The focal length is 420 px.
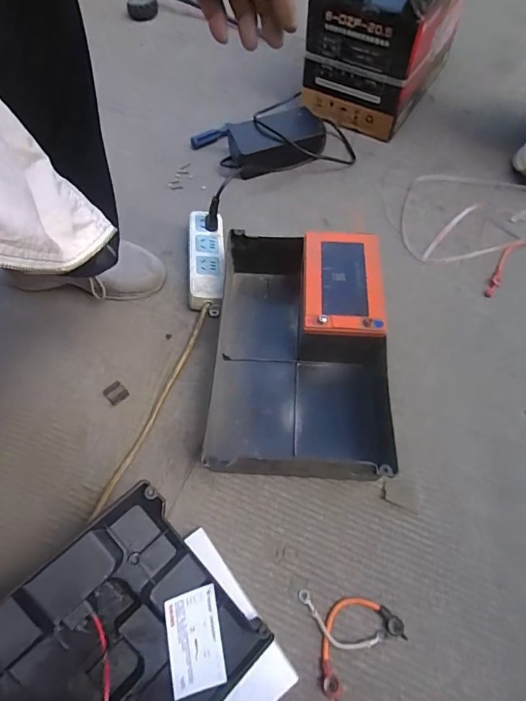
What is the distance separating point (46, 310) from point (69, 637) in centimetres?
43.7

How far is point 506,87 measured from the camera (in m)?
0.90

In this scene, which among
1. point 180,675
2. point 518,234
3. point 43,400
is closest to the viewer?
point 180,675

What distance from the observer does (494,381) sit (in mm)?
570

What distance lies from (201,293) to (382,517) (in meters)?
0.37

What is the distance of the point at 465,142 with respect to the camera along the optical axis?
81.4 centimetres

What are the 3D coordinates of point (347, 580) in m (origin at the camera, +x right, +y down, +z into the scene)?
(0.094, 0.254, 0.464)

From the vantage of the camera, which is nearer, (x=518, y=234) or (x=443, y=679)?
(x=443, y=679)

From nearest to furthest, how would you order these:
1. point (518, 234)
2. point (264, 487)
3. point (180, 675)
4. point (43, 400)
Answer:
1. point (180, 675)
2. point (264, 487)
3. point (43, 400)
4. point (518, 234)

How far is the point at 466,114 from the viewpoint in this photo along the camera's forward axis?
852 mm

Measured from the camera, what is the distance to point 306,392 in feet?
1.89

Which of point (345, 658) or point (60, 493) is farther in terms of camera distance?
point (60, 493)

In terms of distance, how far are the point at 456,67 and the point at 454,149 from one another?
0.985 feet

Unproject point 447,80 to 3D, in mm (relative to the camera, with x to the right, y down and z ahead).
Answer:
(407, -595, 928)

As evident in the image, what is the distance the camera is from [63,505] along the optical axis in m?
0.51

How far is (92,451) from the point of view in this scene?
1.765 ft

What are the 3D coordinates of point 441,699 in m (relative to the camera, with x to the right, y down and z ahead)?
(0.176, 0.344, 0.415)

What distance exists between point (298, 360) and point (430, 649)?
35.2 cm

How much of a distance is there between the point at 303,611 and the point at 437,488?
21.1 cm

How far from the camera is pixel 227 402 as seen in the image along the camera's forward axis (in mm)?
555

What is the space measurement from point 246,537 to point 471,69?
42.33 inches

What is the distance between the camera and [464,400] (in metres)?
0.56

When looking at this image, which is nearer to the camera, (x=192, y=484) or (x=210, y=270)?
(x=192, y=484)
